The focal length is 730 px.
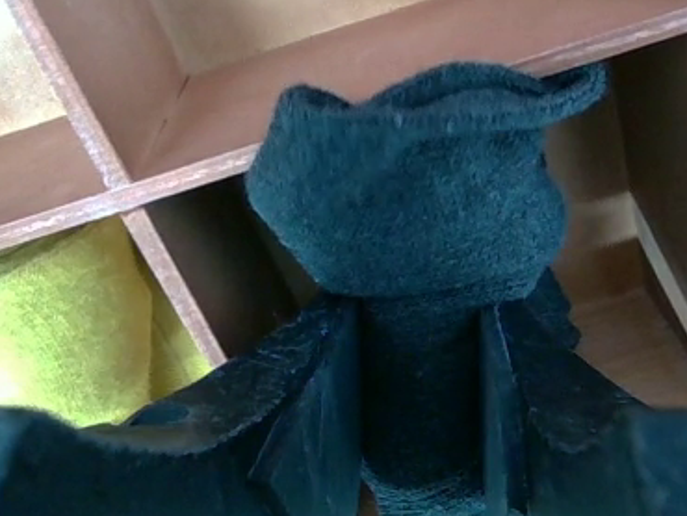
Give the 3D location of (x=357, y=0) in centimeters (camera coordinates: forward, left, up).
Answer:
(13.0, -0.2, 4.7)

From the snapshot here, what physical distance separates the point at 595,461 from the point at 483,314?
81 mm

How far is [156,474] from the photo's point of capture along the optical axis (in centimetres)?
3.9

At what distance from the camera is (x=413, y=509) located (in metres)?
0.116

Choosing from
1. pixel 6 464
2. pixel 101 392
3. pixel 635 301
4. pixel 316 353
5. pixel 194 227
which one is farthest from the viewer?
pixel 635 301

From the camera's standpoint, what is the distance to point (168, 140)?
0.377 feet

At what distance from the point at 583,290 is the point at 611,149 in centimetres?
4.0

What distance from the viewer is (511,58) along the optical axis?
10.0cm

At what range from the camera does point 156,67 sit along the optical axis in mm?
124

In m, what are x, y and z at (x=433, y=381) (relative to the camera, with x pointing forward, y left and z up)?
(0.109, -0.013, -0.018)

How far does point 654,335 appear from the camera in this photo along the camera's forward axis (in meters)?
0.155

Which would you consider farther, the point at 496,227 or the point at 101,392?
the point at 101,392

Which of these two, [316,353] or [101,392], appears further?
[101,392]

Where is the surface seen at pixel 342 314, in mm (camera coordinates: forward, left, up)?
(112, 0, -8)

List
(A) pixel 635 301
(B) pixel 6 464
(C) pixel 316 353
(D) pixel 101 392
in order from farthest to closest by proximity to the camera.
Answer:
1. (A) pixel 635 301
2. (D) pixel 101 392
3. (C) pixel 316 353
4. (B) pixel 6 464

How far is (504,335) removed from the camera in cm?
10.1

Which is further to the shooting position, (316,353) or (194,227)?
(194,227)

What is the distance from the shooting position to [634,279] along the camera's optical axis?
0.168 meters

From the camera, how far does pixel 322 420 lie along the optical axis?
0.075 m

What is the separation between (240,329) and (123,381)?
0.030m

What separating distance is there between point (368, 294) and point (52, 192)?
1.97 inches
